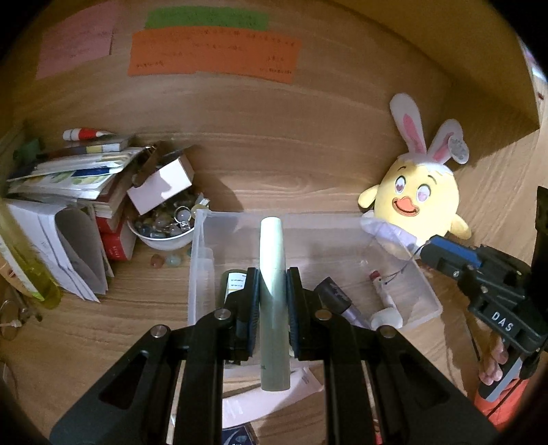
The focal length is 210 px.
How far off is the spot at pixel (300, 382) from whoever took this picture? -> 6 in
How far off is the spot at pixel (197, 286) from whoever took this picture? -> 6 in
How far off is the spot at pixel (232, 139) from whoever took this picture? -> 10 in
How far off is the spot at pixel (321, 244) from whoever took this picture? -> 11 in
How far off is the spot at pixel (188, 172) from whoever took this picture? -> 9 in
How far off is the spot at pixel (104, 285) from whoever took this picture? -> 7 in
